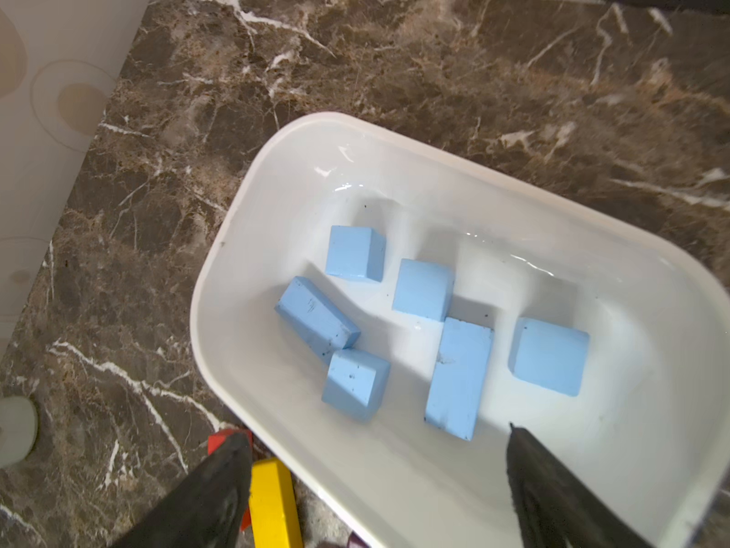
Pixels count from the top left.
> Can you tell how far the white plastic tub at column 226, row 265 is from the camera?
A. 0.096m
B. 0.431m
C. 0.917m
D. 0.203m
D
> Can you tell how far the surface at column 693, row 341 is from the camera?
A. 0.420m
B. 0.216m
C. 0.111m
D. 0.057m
C
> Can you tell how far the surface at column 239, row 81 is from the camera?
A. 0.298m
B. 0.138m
A
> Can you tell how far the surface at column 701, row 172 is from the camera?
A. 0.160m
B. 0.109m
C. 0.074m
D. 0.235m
A
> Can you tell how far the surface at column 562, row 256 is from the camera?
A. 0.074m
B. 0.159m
B
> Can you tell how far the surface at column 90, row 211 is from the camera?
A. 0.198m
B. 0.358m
B
